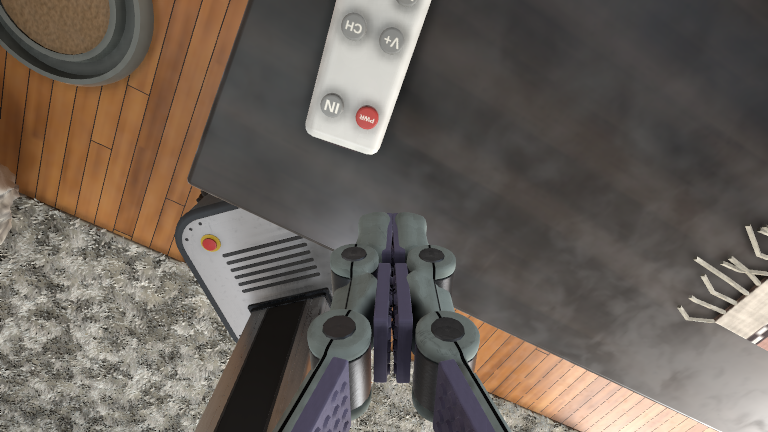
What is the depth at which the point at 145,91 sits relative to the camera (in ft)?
3.346

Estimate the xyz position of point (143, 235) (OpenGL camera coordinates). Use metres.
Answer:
(-0.745, -0.060, -1.217)

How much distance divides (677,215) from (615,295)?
78 millimetres

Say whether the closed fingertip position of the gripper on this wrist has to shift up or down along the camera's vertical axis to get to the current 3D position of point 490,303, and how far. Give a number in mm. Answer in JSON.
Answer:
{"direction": "down", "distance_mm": 57}

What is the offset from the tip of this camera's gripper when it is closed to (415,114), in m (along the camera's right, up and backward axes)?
(0.018, 0.083, -0.120)

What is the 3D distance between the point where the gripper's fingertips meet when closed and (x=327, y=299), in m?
0.874

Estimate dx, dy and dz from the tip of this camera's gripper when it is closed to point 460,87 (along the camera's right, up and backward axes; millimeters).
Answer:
(46, 98, -112)

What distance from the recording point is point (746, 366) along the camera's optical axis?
355 millimetres

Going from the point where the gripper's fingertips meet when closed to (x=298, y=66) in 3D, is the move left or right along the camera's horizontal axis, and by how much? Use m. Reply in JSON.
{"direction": "left", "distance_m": 0.057}

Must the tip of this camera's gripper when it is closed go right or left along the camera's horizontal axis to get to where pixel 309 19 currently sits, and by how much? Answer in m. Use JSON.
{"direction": "left", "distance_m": 0.047}

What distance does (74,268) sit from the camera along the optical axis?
4.134ft

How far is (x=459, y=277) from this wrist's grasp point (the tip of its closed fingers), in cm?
19.1

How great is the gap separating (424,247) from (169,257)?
1.319 meters

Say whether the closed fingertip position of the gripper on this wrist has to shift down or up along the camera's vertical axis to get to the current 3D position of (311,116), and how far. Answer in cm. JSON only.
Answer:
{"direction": "up", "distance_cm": 7.7}

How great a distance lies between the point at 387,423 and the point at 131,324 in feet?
3.346

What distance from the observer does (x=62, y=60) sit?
38.47 inches

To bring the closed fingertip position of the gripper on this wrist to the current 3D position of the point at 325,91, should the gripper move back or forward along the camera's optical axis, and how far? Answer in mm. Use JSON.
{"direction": "forward", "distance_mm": 96}

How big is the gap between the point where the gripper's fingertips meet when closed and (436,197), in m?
0.154

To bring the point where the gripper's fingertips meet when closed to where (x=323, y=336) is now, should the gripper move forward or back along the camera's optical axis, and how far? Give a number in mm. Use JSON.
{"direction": "back", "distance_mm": 50}

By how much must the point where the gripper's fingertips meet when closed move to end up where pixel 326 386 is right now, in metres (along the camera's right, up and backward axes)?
(-0.014, -0.018, 0.061)
